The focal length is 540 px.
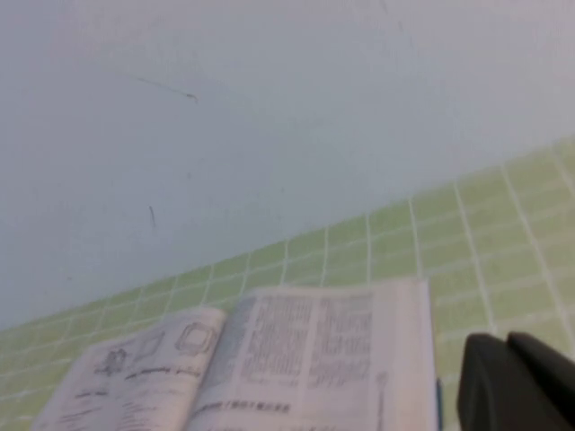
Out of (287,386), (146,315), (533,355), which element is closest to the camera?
(533,355)

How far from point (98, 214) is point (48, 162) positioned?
0.245 ft

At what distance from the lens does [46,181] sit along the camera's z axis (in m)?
0.578

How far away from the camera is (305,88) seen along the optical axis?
52.7cm

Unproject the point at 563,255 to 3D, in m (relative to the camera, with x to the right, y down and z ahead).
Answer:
(0.235, 0.024, 0.466)

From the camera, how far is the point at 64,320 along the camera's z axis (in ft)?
2.078

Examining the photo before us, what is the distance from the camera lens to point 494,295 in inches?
18.07

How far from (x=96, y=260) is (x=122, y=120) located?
0.607 feet

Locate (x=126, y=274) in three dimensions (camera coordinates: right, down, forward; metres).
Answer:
(-0.190, 0.056, 0.650)

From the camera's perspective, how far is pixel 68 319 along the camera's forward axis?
0.632m

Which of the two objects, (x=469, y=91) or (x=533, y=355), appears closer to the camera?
(x=533, y=355)

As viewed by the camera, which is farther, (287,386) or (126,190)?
(126,190)

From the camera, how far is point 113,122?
54.0cm

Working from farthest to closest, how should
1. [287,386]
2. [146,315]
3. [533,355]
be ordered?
[146,315], [287,386], [533,355]

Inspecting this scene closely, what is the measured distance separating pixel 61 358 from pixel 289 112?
0.345m

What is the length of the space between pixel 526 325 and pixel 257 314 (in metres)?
0.223

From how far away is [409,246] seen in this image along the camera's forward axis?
55.4 centimetres

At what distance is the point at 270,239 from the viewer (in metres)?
0.629

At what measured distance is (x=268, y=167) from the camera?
0.574m

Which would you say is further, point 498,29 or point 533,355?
point 498,29

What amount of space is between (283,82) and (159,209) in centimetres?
19.7

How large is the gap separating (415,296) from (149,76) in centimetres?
31.9

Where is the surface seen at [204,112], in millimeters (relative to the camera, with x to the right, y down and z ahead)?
(-80, -113, 536)
